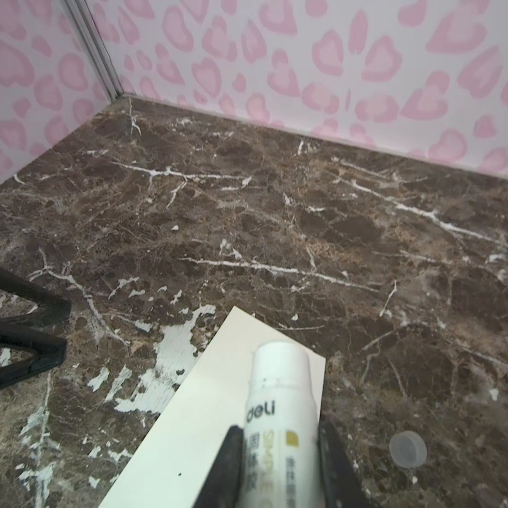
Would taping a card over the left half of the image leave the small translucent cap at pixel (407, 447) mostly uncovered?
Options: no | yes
yes

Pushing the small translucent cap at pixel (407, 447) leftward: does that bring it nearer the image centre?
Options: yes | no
yes

